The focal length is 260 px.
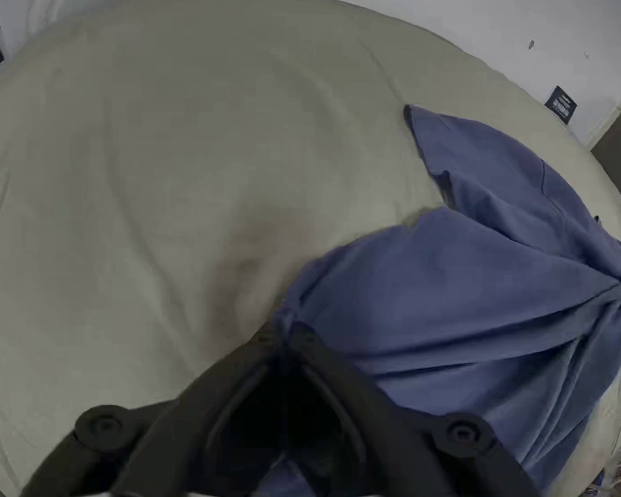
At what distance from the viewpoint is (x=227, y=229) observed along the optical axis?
0.14 metres

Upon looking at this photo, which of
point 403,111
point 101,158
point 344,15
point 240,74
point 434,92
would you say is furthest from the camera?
point 344,15

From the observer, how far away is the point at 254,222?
0.14 m

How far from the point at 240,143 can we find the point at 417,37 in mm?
663

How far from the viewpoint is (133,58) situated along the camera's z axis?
190mm

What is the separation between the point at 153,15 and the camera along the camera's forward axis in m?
0.26

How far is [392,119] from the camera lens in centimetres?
22.1

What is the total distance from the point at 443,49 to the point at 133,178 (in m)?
0.77

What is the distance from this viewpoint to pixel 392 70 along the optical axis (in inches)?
11.25

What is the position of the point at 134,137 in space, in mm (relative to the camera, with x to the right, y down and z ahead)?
(-129, -80, 146)

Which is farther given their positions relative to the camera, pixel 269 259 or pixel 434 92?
pixel 434 92

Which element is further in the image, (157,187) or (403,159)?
(403,159)

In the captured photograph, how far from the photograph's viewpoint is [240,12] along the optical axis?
307 millimetres

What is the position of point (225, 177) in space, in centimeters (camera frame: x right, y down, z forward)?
(-5.3, -4.4, 15.0)

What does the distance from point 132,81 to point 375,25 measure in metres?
0.56

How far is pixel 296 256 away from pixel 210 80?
0.607ft

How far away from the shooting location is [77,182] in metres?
0.12

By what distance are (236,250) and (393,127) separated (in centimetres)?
18.5

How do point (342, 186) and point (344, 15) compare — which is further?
point (344, 15)

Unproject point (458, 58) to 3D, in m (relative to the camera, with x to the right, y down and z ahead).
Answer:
(0.420, -0.494, 0.489)

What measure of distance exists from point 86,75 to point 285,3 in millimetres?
481

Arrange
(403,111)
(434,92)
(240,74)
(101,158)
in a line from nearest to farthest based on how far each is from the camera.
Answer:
(101,158), (240,74), (403,111), (434,92)

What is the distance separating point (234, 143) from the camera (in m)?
0.16
